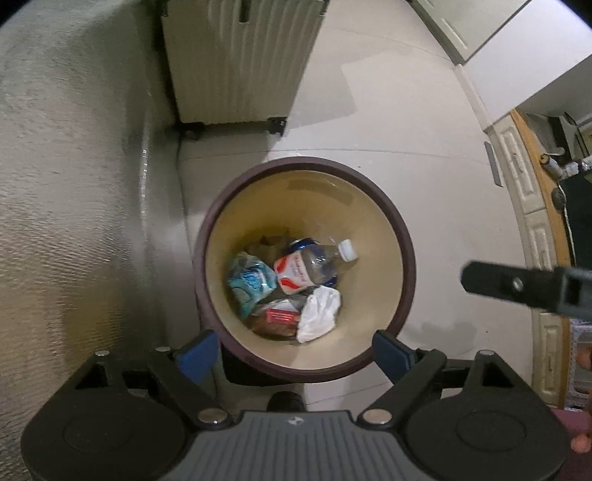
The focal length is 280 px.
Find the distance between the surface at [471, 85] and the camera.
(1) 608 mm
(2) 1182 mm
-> 2
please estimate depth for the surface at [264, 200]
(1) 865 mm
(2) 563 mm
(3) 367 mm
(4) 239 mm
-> 3
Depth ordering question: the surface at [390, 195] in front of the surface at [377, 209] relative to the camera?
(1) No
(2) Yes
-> 1
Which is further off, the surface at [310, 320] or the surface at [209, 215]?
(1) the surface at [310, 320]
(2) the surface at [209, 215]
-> 1
